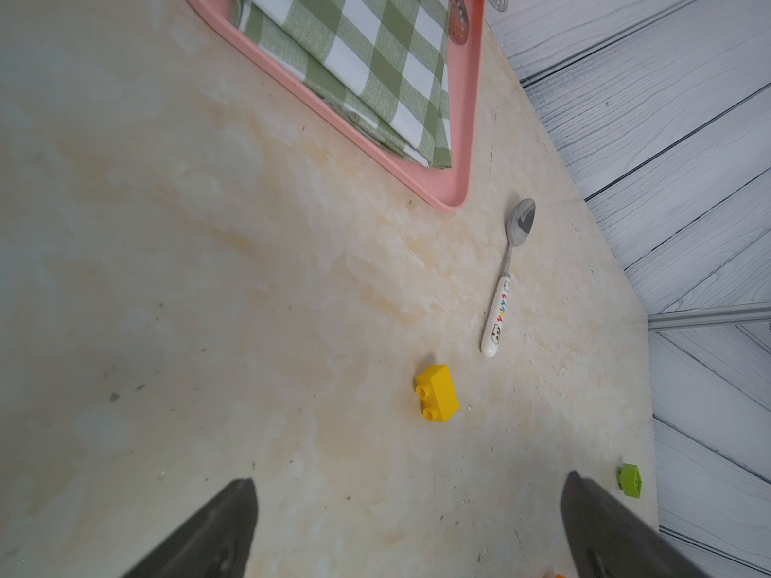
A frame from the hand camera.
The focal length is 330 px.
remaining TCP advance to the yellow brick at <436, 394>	11 cm
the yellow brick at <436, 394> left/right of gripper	right
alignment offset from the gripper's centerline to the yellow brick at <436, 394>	right: 2 cm; down: 6 cm
